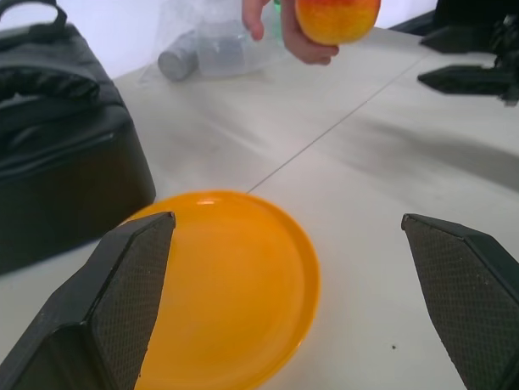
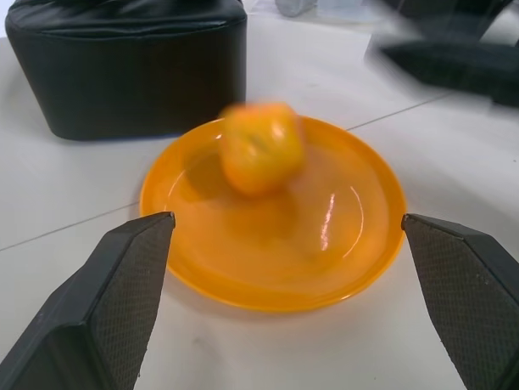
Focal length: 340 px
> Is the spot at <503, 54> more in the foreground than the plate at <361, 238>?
yes
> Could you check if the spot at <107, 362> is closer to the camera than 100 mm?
yes
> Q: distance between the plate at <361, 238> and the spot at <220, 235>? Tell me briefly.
roughly 102 mm
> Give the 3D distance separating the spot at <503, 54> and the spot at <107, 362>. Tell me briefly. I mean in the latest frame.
About 170 mm.
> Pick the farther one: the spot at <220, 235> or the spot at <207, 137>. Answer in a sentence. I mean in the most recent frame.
It would be the spot at <207, 137>.
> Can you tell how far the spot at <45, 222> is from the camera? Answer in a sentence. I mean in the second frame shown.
It's about 256 mm away.
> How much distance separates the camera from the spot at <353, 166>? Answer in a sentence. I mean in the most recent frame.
It's about 286 mm away.
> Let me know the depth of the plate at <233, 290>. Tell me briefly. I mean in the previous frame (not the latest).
282 mm, roughly.
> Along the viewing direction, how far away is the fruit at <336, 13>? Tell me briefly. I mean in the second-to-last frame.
Roughly 251 mm.
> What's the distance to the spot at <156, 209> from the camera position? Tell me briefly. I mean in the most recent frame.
Around 245 mm.
